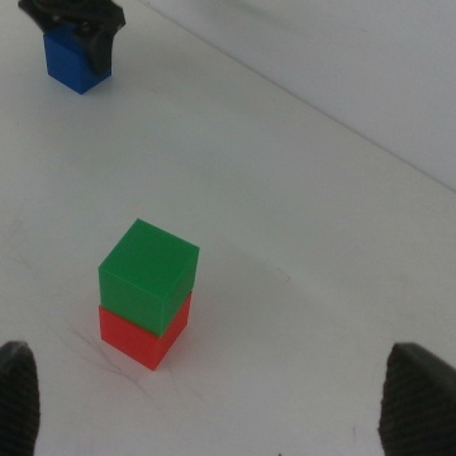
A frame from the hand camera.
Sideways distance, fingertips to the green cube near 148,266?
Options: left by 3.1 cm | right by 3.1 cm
left by 3.1 cm
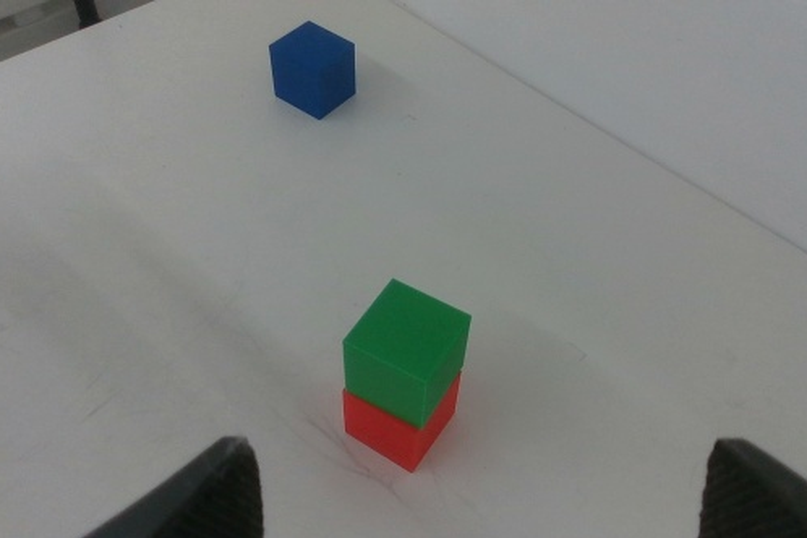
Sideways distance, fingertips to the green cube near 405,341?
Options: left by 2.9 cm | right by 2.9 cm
left by 2.9 cm
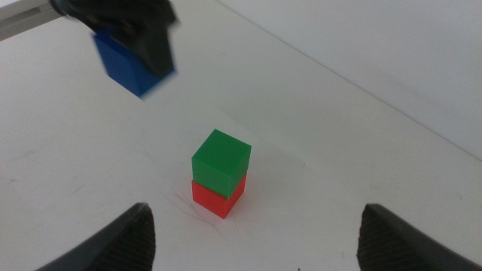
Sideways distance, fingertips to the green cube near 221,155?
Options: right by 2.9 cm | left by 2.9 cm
left by 2.9 cm
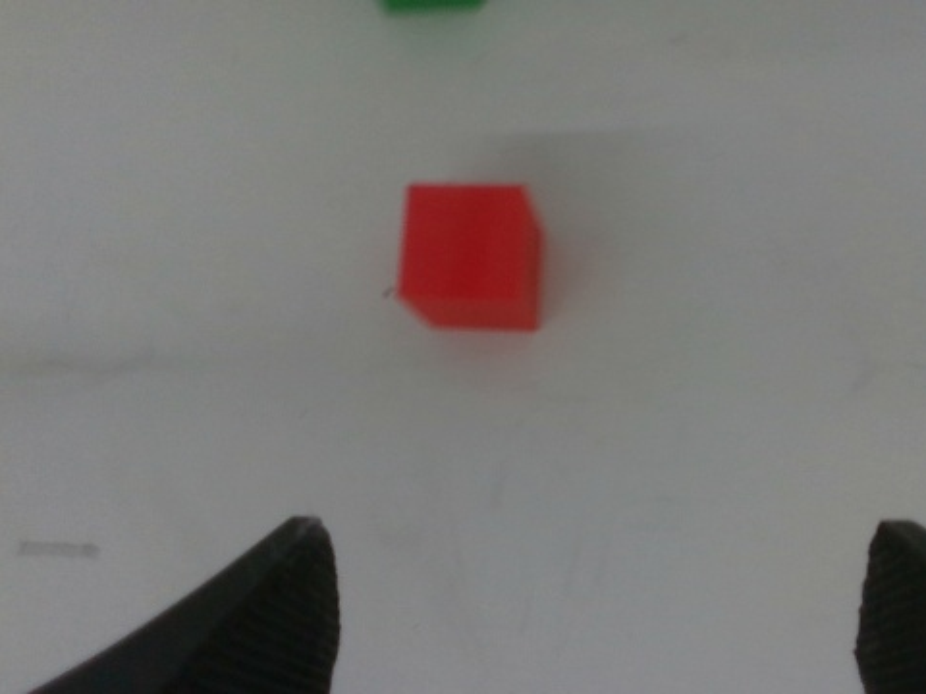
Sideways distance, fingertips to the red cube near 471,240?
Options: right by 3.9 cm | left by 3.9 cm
left by 3.9 cm
